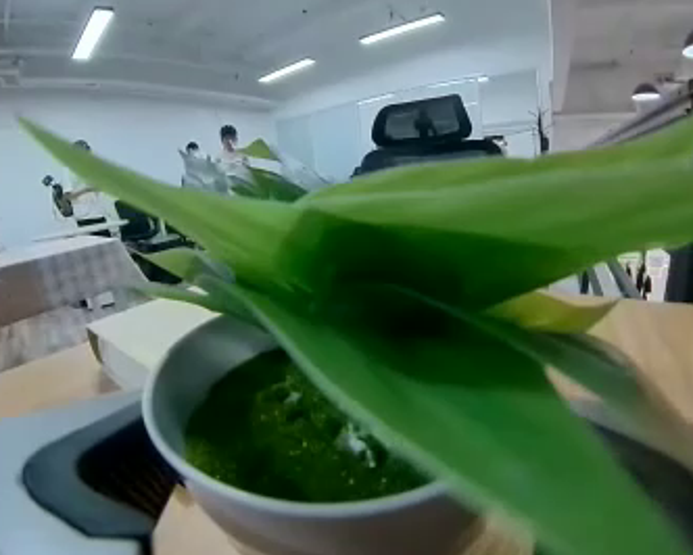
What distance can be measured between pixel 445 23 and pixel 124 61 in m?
5.041

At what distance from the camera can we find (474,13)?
139.26 inches

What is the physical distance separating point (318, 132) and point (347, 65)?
4.417 feet

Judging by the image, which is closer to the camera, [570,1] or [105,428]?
[105,428]

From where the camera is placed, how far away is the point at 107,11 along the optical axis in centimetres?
191.4

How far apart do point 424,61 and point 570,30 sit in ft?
9.136

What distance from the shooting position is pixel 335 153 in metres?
5.510

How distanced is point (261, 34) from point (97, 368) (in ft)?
19.935

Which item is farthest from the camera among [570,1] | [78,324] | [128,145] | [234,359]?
[128,145]

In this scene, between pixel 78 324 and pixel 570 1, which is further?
pixel 78 324

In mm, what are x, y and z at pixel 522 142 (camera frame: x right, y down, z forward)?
(2641, -1963, 4062)

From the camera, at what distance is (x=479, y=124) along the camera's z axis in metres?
4.219

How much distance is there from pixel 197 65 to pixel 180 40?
1.758ft

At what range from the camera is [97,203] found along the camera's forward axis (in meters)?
3.139

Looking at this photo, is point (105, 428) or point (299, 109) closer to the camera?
point (105, 428)

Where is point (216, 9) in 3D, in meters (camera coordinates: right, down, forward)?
(-1.911, -3.817, 3.407)

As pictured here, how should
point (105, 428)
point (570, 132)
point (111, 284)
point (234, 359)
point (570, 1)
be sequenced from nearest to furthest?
point (105, 428) → point (234, 359) → point (111, 284) → point (570, 1) → point (570, 132)

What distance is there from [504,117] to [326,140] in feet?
10.227

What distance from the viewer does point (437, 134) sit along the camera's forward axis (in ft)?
3.240

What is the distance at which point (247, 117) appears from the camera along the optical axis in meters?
5.972

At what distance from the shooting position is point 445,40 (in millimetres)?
3940

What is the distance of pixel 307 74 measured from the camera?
5.257 meters

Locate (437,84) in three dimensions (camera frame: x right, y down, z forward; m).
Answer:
(1.440, -3.016, 4.302)
